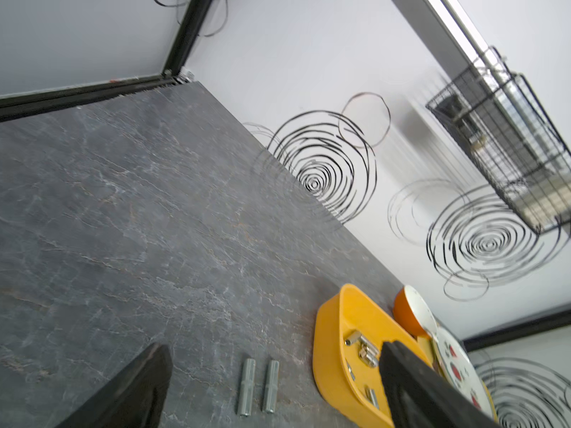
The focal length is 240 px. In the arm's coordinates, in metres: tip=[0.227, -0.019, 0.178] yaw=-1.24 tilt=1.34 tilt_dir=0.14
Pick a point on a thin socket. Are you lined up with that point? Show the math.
Thin socket: pixel (249, 366)
Spot straight below the gripper: (130, 415)
Error right in the image ≈ 0.103 m
Error up in the image ≈ 0.048 m
Image right, in the arm's axes = (cos(yaw), sin(yaw)) = (cos(-1.24), sin(-1.24)) = (0.325, -0.946)
Image up, in the arm's axes = (-sin(yaw), cos(yaw)) = (0.946, 0.325)
Move = error right * image right + error up * image up = 0.103 * (0.325, -0.946) + 0.048 * (0.946, 0.325) = (0.079, -0.082) m
Goal = tip + move = (0.227, -0.019) + (0.079, -0.082) = (0.306, -0.101) m
Distance to move = sqrt(0.079^2 + (-0.082)^2) = 0.114 m
Lined up (within 0.02 m)? 0.114 >= 0.02, so no
